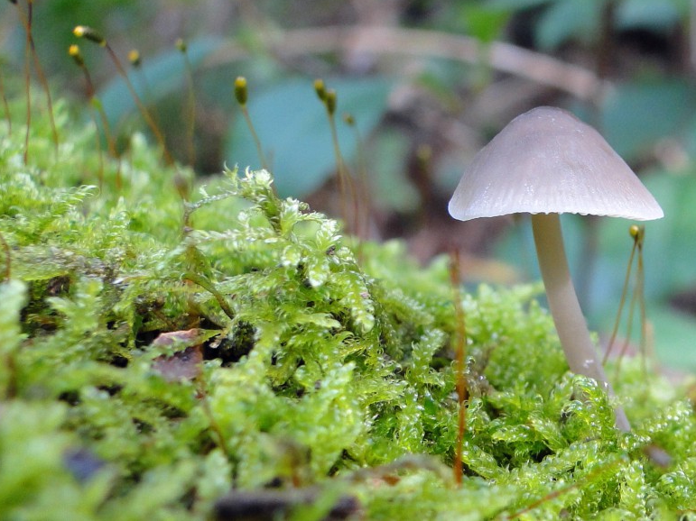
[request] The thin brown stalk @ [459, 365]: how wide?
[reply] Approx. 1 millimeter
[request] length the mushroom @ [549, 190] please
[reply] Approx. 39 millimeters
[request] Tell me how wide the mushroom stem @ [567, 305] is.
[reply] Approx. 4 millimeters
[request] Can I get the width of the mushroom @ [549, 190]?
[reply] Approx. 22 millimeters
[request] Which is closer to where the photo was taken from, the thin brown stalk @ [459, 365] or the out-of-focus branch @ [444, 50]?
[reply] The thin brown stalk
